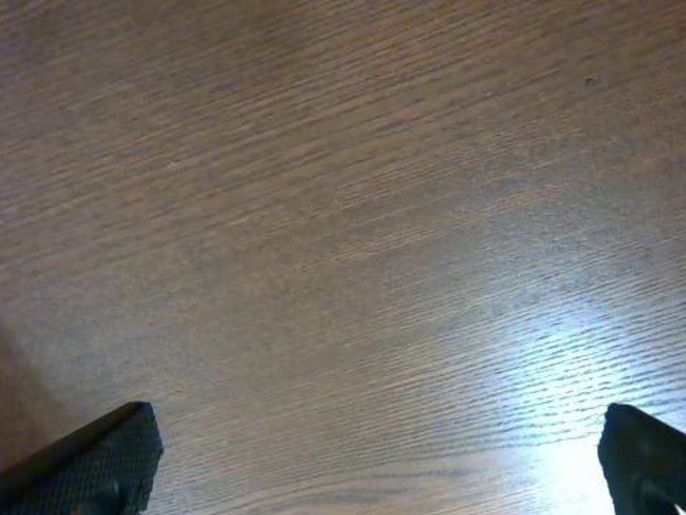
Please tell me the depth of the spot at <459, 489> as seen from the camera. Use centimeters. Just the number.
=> 24.8
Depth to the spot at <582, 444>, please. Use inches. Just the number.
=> 9.3
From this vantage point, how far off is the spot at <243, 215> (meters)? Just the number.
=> 0.212
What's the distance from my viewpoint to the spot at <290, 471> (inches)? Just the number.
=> 9.9
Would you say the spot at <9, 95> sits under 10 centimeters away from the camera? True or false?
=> false
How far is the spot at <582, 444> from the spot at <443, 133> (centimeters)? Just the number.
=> 17.7
